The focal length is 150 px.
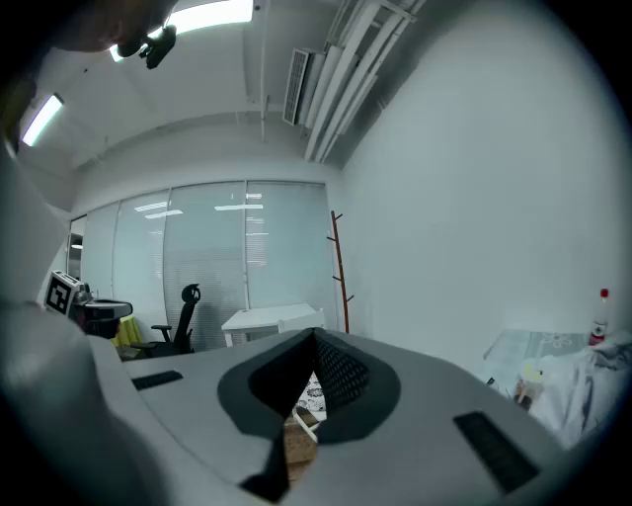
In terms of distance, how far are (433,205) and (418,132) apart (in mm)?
587

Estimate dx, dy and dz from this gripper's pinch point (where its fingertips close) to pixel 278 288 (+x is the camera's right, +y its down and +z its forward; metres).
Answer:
(-0.423, 0.348, 1.576)

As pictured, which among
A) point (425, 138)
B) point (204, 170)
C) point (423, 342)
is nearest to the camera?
point (425, 138)

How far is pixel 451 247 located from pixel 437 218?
0.698 ft

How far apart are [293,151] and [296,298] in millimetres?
2064

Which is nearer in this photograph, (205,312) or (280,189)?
(205,312)

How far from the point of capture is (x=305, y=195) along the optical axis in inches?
75.64

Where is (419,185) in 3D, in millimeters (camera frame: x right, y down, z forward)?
(771, -511, 925)

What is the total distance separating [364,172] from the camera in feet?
5.12

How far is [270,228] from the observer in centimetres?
174.0

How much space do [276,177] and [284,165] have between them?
24.0 cm

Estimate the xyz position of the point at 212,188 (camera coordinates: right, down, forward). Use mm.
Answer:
(-1314, -834, 1588)

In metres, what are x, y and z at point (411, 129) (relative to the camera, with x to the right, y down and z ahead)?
(0.761, -0.988, 0.862)

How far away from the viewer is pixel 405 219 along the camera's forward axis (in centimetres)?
109.9

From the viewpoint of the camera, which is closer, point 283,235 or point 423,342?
point 423,342

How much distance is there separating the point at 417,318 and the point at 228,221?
214.0 cm

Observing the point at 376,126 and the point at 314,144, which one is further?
the point at 314,144

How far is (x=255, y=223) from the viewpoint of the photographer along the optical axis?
5.570 feet

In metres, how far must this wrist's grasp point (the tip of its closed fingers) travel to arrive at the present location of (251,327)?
1.16

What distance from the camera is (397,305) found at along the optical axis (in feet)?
3.95

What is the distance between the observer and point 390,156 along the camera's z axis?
114.9 centimetres

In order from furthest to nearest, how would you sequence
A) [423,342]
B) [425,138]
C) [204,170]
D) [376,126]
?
[204,170] → [376,126] → [423,342] → [425,138]

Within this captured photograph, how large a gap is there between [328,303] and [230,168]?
2.20 m

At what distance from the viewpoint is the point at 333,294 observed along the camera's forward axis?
73.06 inches

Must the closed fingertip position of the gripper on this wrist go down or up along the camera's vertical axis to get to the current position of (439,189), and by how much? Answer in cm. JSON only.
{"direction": "up", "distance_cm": 47.8}

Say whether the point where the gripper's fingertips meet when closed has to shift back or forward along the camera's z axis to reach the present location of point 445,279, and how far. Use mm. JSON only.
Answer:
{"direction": "forward", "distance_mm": 671}

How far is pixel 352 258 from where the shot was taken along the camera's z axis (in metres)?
1.97
